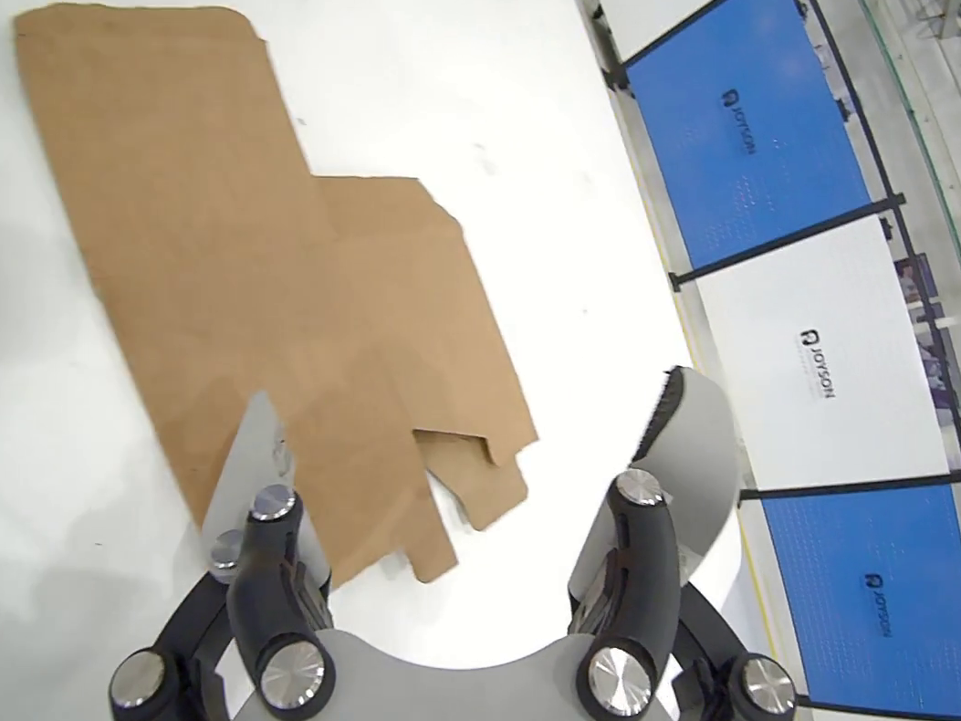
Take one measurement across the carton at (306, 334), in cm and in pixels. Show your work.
Real size ≈ 23.8 cm
Edge pixels: (180, 8), (391, 552)
Apparent size = √((391 − 180)² + (552 − 8)²) = 583 px
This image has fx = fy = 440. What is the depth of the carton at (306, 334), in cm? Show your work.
Depth = focal length × real size / apparent size = 440 × 23.8 / 583 = 18.0 cm
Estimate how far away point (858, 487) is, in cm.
232.3
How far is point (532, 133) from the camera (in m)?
0.36
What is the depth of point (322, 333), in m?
0.18
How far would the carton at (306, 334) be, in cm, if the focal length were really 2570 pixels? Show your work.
Depth = focal length × real size / apparent size = 2570 × 23.8 / 583 = 104.9 cm
